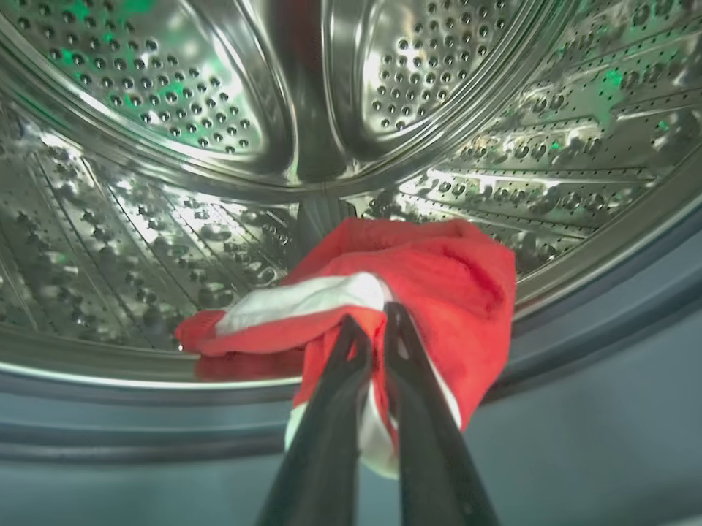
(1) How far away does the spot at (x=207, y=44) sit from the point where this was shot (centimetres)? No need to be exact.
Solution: 31 centimetres.
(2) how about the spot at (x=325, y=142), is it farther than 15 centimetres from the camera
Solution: Yes.
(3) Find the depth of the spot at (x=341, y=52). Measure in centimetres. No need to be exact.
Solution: 32 centimetres.
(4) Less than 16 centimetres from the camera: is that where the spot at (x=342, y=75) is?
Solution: No.
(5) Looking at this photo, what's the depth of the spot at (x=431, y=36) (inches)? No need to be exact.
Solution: 13 inches.
